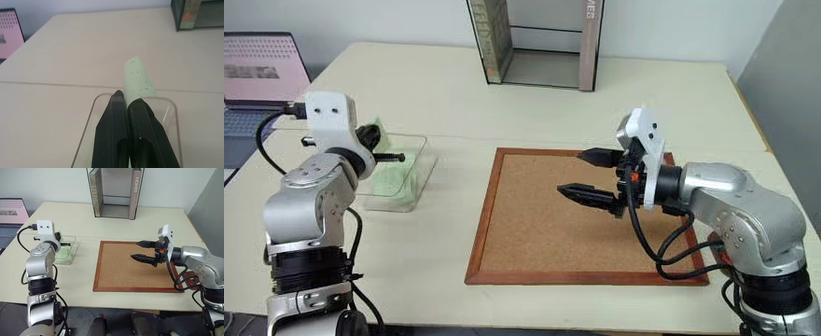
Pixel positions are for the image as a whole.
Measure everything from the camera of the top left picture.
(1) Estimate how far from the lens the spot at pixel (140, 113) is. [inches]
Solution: around 2.6 in
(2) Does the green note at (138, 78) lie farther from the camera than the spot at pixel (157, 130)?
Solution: yes
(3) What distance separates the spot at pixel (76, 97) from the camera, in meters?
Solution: around 0.254 m
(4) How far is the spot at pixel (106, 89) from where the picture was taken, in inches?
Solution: around 10.2 in
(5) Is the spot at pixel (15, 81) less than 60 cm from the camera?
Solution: yes
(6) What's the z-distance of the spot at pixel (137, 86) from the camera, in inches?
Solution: around 3.2 in
